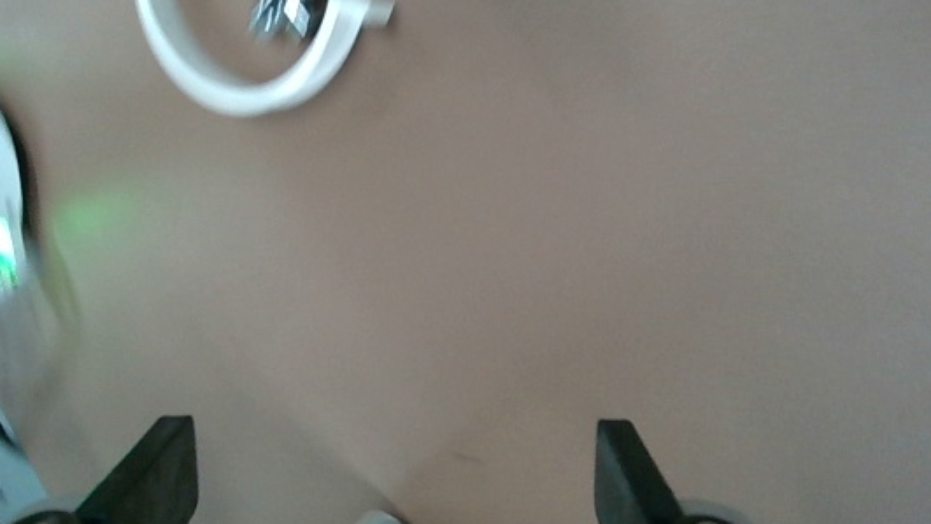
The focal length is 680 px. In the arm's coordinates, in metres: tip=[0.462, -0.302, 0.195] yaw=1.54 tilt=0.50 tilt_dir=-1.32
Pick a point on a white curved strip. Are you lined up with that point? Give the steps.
White curved strip: pixel (353, 9)
Spot straight below the gripper: (606, 242)
Gap right in the picture ≈ -0.129 m
Gap up in the picture ≈ 0.117 m
Picture right, in the arm's axes = (cos(yaw), sin(yaw)) = (cos(1.54), sin(1.54)) = (0.031, 1.000)
Picture up, in the arm's axes = (-sin(yaw), cos(yaw)) = (-1.000, 0.031)
Move = gap right × picture right + gap up × picture up = -0.129 × (0.031, 1.000) + 0.117 × (-1.000, 0.031) = (-0.121, -0.125) m
New position = tip + move = (0.462, -0.302) + (-0.121, -0.125) = (0.341, -0.427) m
Distance to move = √((-0.121)² + (-0.125)²) = 0.174 m
Lined up (within 0.02 m)? 0.174 ≥ 0.02, so no
